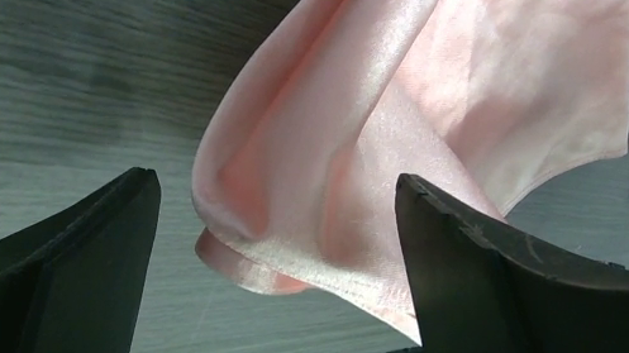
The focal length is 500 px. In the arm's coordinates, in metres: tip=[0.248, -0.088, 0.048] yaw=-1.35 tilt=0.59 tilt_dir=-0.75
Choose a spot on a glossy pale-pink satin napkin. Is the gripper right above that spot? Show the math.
Glossy pale-pink satin napkin: pixel (457, 51)
Spot straight below the gripper: (274, 181)
Gap right in the image ~ 0.109 m
Gap up in the image ~ 0.005 m
Image right, in the arm's axes = (cos(yaw), sin(yaw)) = (cos(-1.35), sin(-1.35)) = (0.219, -0.976)
Image up, in the arm's axes = (-sin(yaw), cos(yaw)) = (0.976, 0.219)
Move = gap right * image right + gap up * image up = 0.109 * (0.219, -0.976) + 0.005 * (0.976, 0.219) = (0.029, -0.105) m
Target = tip + move = (0.248, -0.088) + (0.029, -0.105) = (0.277, -0.193) m
Distance to move = sqrt(0.029**2 + (-0.105)**2) = 0.109 m
Lined up (within 0.02 m)? 0.109 >= 0.02, so no
